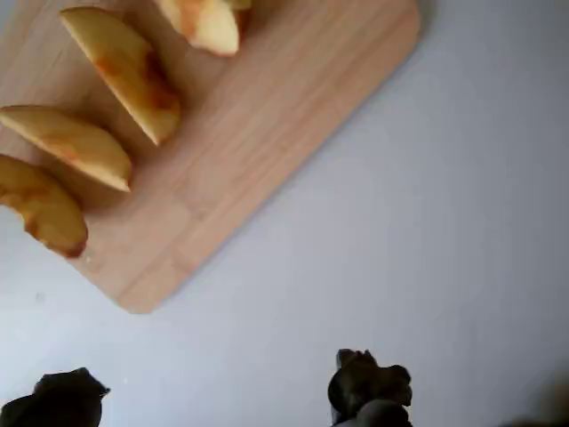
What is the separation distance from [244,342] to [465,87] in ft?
0.706

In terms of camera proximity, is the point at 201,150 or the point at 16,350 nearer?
the point at 201,150

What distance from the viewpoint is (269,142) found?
188mm

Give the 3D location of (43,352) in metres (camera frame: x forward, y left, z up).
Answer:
(0.271, 0.190, -0.105)

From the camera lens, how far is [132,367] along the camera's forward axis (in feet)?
0.852

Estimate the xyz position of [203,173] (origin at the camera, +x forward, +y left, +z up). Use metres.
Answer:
(0.202, 0.037, 0.040)

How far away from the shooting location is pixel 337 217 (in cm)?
19.8

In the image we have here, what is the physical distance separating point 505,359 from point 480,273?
0.068 metres

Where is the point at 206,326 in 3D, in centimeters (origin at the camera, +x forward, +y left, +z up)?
(23.7, 4.1, -7.2)

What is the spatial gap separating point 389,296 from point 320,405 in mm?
106

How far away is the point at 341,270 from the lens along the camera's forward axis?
0.207m

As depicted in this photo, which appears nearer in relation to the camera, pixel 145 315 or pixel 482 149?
pixel 482 149

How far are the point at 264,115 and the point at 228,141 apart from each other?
28 mm

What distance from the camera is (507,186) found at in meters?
0.178

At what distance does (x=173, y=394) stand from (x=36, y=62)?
26.6 cm

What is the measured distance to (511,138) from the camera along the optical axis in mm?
171

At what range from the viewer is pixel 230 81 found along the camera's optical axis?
0.185 m

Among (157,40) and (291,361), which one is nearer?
(157,40)

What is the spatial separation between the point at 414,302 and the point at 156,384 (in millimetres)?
214

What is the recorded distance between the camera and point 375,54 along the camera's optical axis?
0.169 meters

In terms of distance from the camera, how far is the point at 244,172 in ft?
0.640
